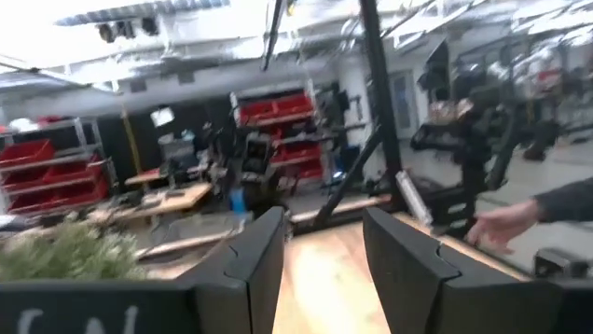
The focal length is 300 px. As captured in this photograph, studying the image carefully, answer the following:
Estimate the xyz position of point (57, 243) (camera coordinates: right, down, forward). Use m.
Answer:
(-0.265, 0.085, 0.331)

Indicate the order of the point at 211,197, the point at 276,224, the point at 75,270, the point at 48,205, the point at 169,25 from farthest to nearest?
the point at 48,205 → the point at 169,25 → the point at 211,197 → the point at 75,270 → the point at 276,224

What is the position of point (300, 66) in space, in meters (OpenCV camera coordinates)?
(0.068, -1.610, 4.864)

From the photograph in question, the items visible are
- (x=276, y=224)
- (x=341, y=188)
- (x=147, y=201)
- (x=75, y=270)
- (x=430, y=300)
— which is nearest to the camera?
(x=430, y=300)

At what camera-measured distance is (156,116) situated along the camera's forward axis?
15.900ft

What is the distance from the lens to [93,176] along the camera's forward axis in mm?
4789

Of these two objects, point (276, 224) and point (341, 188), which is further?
point (341, 188)

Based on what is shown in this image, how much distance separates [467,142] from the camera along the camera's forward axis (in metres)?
0.851

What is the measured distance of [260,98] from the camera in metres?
4.758

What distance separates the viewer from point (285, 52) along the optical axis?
4.835 metres

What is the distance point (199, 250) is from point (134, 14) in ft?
13.641

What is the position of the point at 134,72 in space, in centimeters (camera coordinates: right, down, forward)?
(-255.8, -149.7, 476.8)

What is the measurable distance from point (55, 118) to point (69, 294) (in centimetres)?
608.2

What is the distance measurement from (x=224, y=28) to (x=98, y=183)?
3170mm

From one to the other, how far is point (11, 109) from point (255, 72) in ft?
12.431

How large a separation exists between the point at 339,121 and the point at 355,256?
4.320 meters

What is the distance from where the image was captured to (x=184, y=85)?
15.844 ft

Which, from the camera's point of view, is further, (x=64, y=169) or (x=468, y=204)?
(x=64, y=169)

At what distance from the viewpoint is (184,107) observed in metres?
4.854

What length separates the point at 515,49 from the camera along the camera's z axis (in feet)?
10.695

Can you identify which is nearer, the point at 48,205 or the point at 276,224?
the point at 276,224

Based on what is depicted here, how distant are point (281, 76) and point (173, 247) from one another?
4.350 m

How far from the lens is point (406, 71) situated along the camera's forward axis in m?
4.122
